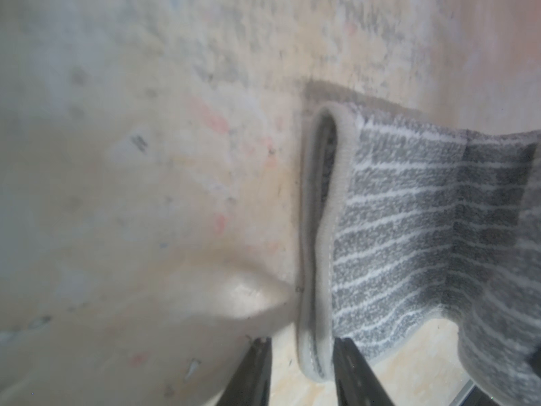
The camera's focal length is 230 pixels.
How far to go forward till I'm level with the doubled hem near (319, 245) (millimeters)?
about 8 mm
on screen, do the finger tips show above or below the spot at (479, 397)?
above
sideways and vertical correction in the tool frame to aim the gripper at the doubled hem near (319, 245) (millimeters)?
9 mm to the right; 39 mm up
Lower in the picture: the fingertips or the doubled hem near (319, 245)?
the fingertips
